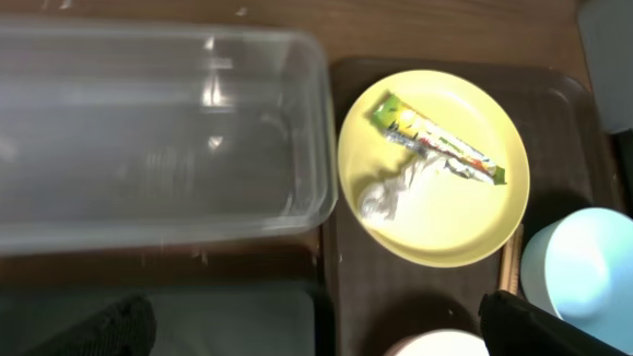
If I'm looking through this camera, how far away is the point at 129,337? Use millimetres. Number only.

82

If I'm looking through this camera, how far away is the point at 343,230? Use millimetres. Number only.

314

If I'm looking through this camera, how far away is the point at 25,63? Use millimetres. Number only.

269

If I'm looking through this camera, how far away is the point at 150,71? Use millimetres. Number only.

292

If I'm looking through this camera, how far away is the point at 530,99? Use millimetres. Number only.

381

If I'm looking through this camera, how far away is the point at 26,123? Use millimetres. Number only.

294

